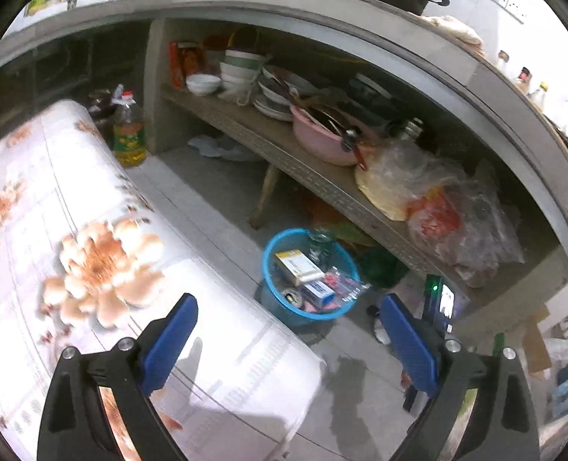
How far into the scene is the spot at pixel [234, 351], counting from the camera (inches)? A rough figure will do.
About 6 in

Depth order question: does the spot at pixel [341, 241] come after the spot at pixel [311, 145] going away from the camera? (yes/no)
Yes

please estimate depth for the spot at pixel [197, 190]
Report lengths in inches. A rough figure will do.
About 35 in

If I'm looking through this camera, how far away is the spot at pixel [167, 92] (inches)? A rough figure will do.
About 28 in

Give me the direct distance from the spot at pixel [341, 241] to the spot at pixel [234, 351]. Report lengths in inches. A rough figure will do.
About 27 in

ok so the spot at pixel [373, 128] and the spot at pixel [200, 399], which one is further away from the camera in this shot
The spot at pixel [373, 128]

